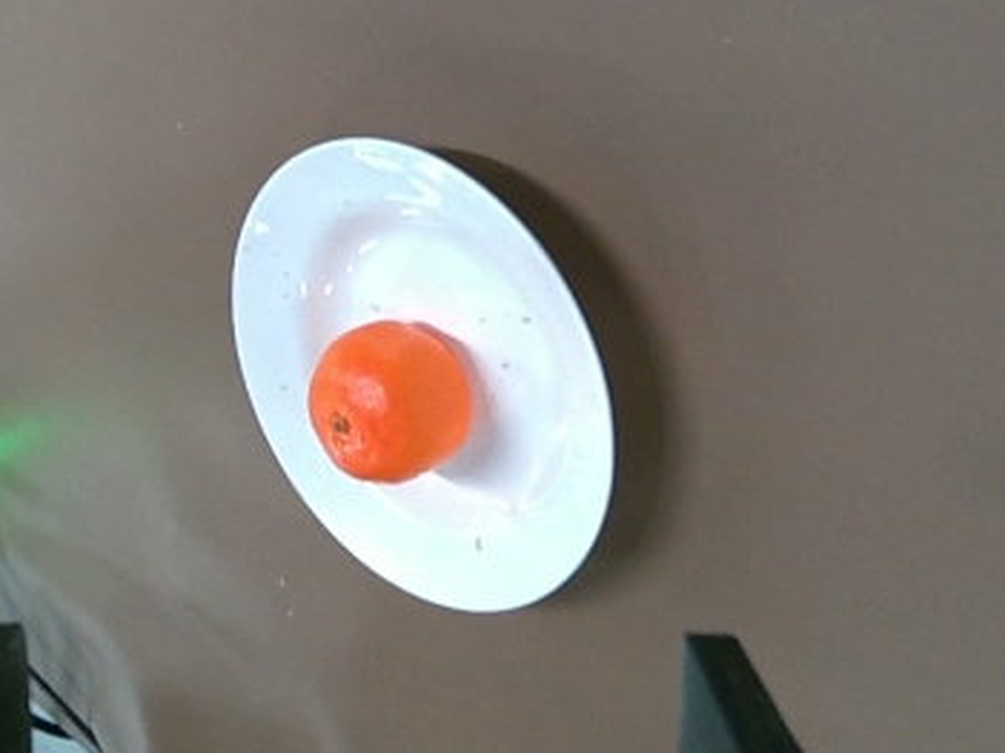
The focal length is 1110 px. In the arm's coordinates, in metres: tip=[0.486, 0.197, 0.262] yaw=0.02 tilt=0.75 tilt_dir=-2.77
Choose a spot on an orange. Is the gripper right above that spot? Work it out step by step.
Orange: at (387, 390)
Going straight down, the gripper lands at: (946, 212)
Offset right in the picture ≈ -0.199 m
Offset up in the picture ≈ -0.107 m
Picture right, in the arm's axes = (cos(yaw), sin(yaw)) = (cos(0.02), sin(0.02)) = (1.000, 0.020)
Picture up, in the arm's axes = (-sin(yaw), cos(yaw)) = (-0.020, 1.000)
Move = offset right × picture right + offset up × picture up = -0.199 × (1.000, 0.020) + (-0.107) × (-0.020, 1.000) = (-0.197, -0.111) m
Goal = tip + move = (0.486, 0.197) + (-0.197, -0.111) = (0.289, 0.086) m
Distance to move = √((-0.197)² + (-0.111)²) = 0.226 m
Lined up (within 0.02 m)? 0.226 ≥ 0.02, so no
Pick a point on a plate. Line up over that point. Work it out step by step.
Plate: at (362, 233)
Going straight down, the gripper lands at: (946, 212)
Offset right in the picture ≈ -0.251 m
Offset up in the picture ≈ -0.058 m
Picture right, in the arm's axes = (cos(yaw), sin(yaw)) = (cos(0.02), sin(0.02)) = (1.000, 0.020)
Picture up, in the arm's axes = (-sin(yaw), cos(yaw)) = (-0.020, 1.000)
Move = offset right × picture right + offset up × picture up = -0.251 × (1.000, 0.020) + (-0.058) × (-0.020, 1.000) = (-0.250, -0.063) m
Goal = tip + move = (0.486, 0.197) + (-0.250, -0.063) = (0.236, 0.134) m
Distance to move = √((-0.250)² + (-0.063)²) = 0.258 m
Lined up before the move (within 0.02 m)? 0.258 ≥ 0.02, so no
